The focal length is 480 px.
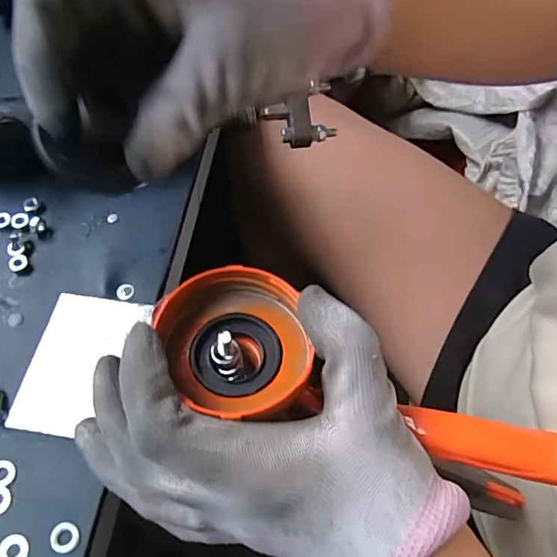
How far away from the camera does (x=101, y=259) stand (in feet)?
0.886

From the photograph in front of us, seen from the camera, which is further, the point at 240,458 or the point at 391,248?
the point at 391,248

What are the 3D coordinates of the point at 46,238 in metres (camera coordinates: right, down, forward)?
(-0.138, -0.023, 0.278)

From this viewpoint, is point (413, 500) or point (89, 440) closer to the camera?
point (413, 500)

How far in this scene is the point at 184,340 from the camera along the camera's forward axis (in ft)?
0.656

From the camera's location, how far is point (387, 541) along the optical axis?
157mm

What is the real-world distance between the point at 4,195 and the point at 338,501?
265 mm

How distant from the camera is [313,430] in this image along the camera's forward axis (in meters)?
0.173

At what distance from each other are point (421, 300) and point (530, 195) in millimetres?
252

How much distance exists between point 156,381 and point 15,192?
20.0 cm

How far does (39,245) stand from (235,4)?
0.175m

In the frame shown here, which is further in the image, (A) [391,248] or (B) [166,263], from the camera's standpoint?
(A) [391,248]

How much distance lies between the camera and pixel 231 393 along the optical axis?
0.613ft

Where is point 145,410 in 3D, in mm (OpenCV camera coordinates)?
(-45, 45, 155)

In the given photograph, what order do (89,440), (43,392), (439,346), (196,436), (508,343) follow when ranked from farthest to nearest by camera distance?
(439,346)
(508,343)
(43,392)
(89,440)
(196,436)

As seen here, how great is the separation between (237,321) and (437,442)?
0.098 m

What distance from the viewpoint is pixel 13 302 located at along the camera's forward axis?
0.254 m

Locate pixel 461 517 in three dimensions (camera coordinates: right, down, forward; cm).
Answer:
(6.5, 8.6, 16.6)

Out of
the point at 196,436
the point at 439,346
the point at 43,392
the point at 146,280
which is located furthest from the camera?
the point at 439,346

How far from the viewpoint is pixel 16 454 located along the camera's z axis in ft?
0.687

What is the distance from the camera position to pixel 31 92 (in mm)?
161

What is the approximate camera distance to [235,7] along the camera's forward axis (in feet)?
0.584

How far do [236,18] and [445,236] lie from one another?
278 mm
